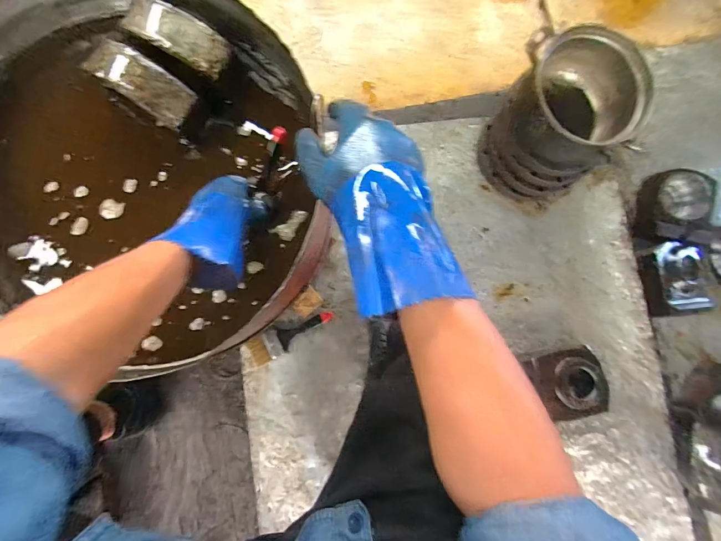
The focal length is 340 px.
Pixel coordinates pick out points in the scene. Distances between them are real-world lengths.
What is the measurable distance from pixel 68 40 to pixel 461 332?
76.9 centimetres

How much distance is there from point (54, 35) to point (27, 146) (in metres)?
0.206

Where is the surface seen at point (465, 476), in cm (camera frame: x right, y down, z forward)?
(7.6, 15.1, 25.0)

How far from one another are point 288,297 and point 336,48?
0.778m

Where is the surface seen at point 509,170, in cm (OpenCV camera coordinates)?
(39.1, -26.4, 89.9)

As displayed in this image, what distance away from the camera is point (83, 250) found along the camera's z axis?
0.534 m

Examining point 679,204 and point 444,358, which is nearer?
point 444,358

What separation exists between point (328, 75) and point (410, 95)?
9.60 inches

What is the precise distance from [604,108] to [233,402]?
1.084m

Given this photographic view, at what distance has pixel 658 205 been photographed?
105.7 centimetres

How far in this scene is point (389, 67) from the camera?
38.81 inches

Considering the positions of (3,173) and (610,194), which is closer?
(3,173)

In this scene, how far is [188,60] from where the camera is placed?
19.35 inches

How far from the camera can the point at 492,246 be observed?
951 millimetres

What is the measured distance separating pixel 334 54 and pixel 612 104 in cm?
71.8

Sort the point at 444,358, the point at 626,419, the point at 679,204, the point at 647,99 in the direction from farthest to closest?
the point at 679,204 → the point at 626,419 → the point at 647,99 → the point at 444,358

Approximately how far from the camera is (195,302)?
521 millimetres

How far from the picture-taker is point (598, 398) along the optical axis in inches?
32.86

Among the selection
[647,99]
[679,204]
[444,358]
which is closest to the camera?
[444,358]

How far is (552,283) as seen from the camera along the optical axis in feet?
3.201

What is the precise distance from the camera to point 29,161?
2.088 feet

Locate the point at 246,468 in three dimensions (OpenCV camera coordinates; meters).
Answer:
(-0.267, 0.463, 0.799)

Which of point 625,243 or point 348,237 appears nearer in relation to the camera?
point 348,237
